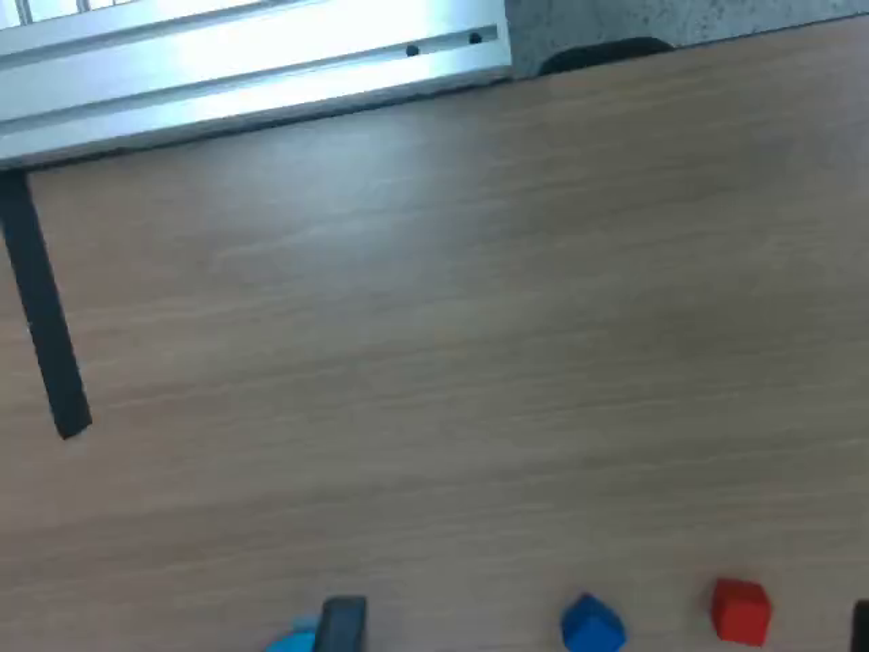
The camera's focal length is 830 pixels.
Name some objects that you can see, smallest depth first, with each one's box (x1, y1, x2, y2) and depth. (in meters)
- silver aluminum profile: [0, 0, 512, 168]; 0.418 m
- red cube: [711, 579, 773, 647]; 0.463 m
- black tape strip: [0, 171, 91, 439]; 0.482 m

